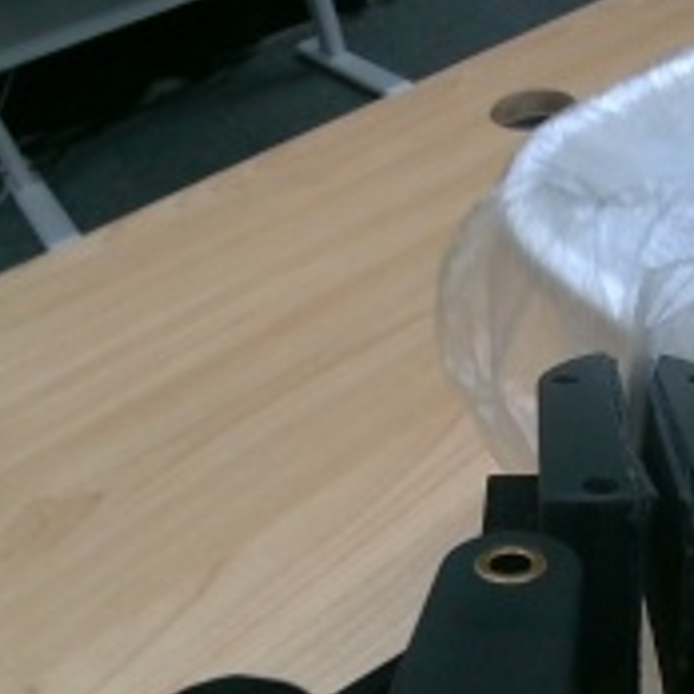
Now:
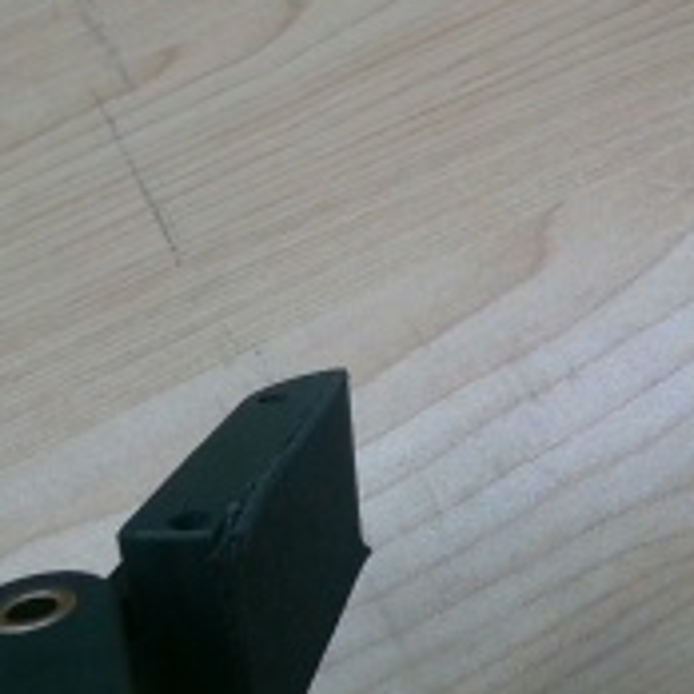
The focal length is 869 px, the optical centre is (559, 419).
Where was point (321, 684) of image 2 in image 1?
out of view
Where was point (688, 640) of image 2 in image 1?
out of view
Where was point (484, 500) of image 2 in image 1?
out of view
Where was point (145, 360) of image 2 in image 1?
out of view
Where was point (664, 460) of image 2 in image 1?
out of view
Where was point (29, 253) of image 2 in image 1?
out of view
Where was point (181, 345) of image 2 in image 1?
out of view
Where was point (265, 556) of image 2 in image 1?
on the gripper
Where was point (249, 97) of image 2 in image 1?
out of view
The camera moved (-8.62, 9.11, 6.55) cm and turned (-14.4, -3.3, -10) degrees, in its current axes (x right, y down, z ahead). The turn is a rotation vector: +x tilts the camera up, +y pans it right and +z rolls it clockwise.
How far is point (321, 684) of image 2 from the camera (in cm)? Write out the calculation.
Match in image 1: out of view, so can't triangulate
Estimated depth ~ 13.3 cm
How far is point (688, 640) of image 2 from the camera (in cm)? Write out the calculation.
Match in image 1: out of view, so can't triangulate
Estimated depth ~ 13.5 cm
